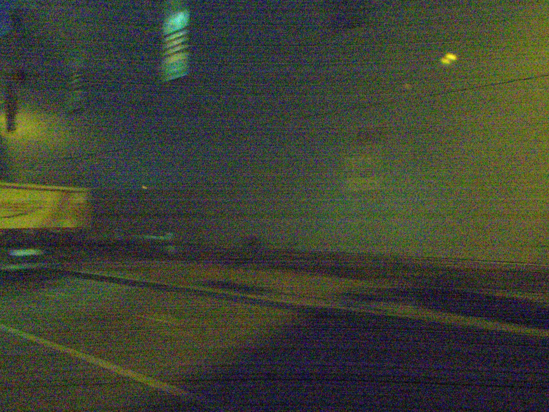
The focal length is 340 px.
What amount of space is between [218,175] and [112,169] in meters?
6.11

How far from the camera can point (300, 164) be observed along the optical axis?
9.92 m

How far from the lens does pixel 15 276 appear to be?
8.58 m

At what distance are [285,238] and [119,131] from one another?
29.9 ft

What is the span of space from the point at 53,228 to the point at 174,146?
5.76 m

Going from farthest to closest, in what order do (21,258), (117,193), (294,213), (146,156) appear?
(117,193) > (146,156) > (294,213) > (21,258)

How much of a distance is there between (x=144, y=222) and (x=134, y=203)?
1006 mm

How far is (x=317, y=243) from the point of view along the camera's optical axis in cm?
966

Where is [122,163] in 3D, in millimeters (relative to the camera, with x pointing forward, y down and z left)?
(14338, -1710, 6453)

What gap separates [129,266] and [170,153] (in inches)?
203

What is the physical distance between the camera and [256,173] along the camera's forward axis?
10749 mm

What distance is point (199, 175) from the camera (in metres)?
12.1

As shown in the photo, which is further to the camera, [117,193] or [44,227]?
[117,193]

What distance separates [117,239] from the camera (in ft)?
47.8

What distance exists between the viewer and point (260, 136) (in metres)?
10.7

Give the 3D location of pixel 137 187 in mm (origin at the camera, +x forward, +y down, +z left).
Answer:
(13842, -712, 5625)

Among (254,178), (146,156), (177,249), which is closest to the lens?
(254,178)

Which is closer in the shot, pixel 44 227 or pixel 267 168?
pixel 44 227

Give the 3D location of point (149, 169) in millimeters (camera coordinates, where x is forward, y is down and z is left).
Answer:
(13424, -1399, 4971)

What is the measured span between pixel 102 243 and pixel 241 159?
7369 millimetres

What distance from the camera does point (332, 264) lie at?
803 centimetres

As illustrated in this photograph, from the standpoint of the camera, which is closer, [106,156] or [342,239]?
[342,239]

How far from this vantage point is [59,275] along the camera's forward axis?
342 inches
